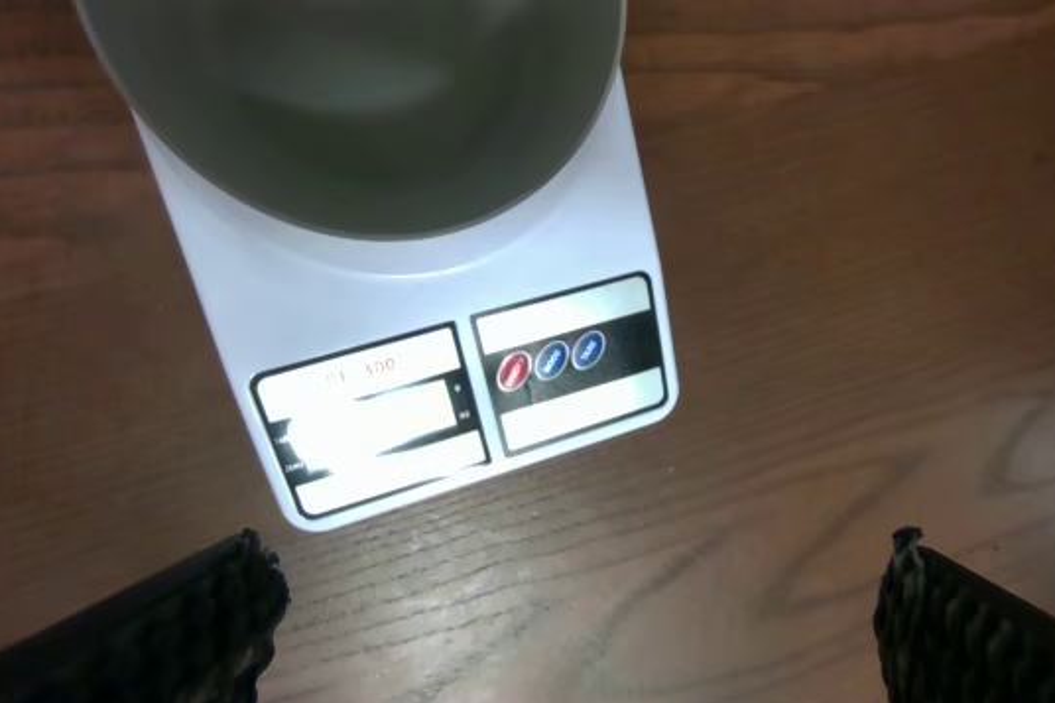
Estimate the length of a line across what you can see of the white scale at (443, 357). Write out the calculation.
Real size ≈ 15.0 cm
Edges: (212, 330), (654, 242)
Apparent size = √((654 − 212)² + (330 − 242)²) = 451 px
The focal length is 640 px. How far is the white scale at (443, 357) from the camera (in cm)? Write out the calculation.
Distance from the camera = focal length × real size / apparent size = 640 × 15.0 / 451 = 21.3 cm
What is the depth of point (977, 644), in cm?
7.7
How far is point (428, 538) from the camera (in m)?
0.250
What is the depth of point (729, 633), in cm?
30.0
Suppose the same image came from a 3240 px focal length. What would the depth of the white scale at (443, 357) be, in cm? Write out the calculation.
Distance from the camera = focal length × real size / apparent size = 3240 × 15.0 / 451 = 107.8 cm
